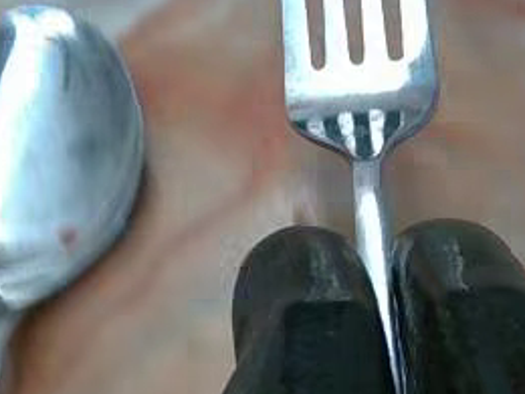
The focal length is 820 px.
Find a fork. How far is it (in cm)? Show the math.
Position in the image: (354, 106)
Opposite edges: (292, 123), (429, 116)
Span in pixels = √((429 − 292)² + (123 − 116)²) = 137 px
True span ≈ 2.2 cm
Depth = focal length × true span ÷ span in pixels = 820 × 2.2 ÷ 137 = 13.2 cm
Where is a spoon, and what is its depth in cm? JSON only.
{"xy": [35, 134], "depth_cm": 13.2}
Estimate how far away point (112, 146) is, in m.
0.139
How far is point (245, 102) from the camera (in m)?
0.163
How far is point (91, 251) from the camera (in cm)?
13.2
